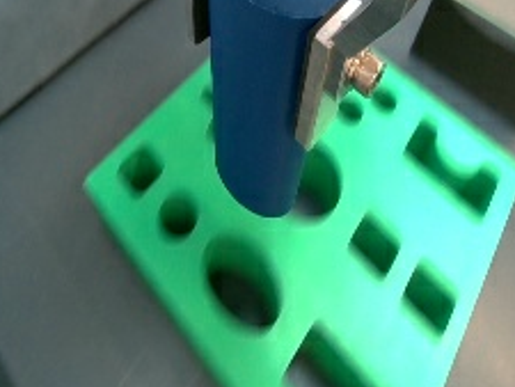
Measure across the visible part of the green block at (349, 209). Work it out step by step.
Physical size ≈ 23.3 cm
Edges: (204, 355), (448, 111)
Size in pixels = √((448 - 204)² + (355 - 111)²) = 345 px
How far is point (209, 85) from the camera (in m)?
0.293
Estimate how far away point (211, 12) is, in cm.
13.9
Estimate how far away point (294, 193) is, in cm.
18.5
